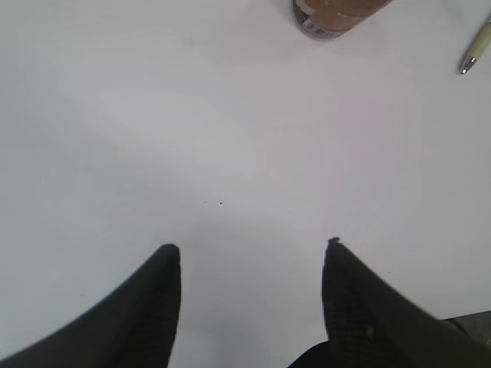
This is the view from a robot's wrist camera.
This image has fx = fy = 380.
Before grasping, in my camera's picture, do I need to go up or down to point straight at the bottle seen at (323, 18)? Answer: Up from the camera's view.
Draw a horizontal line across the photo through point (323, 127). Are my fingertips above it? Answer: No.
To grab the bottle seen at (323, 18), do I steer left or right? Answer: Right.
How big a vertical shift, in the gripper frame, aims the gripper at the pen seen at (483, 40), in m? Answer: Move 0.060 metres up.
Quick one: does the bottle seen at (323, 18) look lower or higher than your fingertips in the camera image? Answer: In the camera image, the bottle seen at (323, 18) appears higher than the fingertips.
